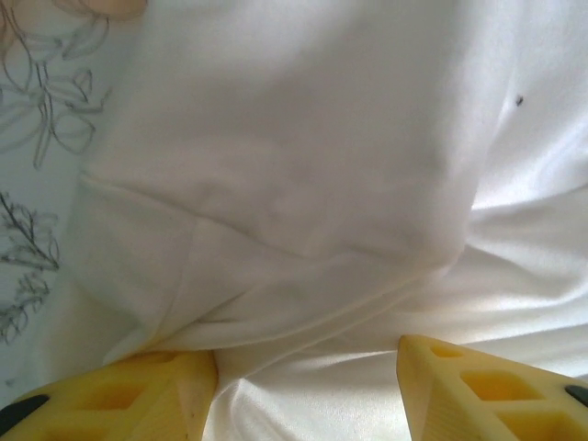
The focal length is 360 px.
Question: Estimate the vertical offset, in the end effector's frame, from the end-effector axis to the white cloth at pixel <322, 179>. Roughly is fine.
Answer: up: 0.04 metres

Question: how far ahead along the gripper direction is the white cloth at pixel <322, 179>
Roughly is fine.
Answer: 0.02 metres

